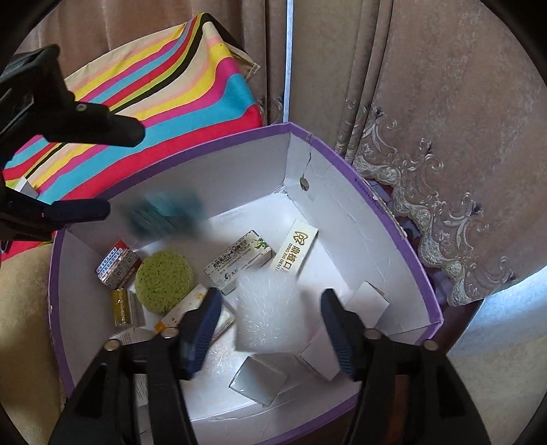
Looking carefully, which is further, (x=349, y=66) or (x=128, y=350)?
(x=349, y=66)

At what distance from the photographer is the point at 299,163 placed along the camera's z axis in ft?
0.754

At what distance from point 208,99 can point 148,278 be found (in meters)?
0.257

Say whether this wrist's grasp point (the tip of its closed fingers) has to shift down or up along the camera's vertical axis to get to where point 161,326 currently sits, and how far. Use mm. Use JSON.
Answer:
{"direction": "down", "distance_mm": 56}

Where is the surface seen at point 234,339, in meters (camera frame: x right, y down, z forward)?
(-0.038, 0.109, 0.198)

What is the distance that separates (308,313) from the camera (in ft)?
0.705

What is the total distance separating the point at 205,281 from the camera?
0.229 metres

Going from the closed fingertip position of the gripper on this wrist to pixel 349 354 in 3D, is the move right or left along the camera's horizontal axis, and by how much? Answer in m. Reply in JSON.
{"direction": "right", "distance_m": 0.029}

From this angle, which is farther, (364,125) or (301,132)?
(364,125)

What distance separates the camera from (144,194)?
19.2 cm

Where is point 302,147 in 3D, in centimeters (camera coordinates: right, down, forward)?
(3.4, -9.4, 21.0)

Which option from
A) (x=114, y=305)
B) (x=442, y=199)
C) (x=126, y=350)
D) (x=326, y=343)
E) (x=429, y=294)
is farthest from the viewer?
(x=442, y=199)

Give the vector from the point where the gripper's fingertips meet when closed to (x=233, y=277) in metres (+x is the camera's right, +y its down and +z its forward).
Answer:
(-0.038, 0.007, 0.080)

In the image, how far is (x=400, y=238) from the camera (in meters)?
0.136

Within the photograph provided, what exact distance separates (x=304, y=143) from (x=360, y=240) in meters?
0.114

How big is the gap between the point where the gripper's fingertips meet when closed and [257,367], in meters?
0.073

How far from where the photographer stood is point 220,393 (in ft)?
0.555

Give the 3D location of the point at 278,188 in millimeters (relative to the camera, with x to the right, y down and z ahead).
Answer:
(11, -63, 286)

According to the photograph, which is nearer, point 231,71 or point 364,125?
point 231,71

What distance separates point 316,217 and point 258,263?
88 millimetres

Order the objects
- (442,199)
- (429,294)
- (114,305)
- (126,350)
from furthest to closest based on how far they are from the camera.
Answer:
(442,199), (114,305), (429,294), (126,350)

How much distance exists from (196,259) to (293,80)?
65.4 centimetres

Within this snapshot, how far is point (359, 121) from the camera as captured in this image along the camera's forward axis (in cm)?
72.2

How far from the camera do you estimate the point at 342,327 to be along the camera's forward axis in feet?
0.258

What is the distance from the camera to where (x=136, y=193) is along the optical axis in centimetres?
18.5

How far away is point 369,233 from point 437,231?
66.0 cm

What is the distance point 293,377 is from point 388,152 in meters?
0.844
